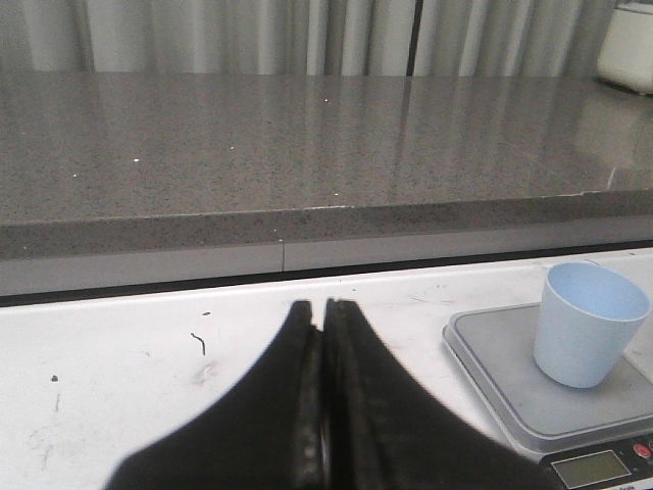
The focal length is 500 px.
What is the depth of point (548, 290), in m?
0.391
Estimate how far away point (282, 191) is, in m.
0.575
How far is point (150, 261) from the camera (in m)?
0.535
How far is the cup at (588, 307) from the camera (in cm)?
41.3
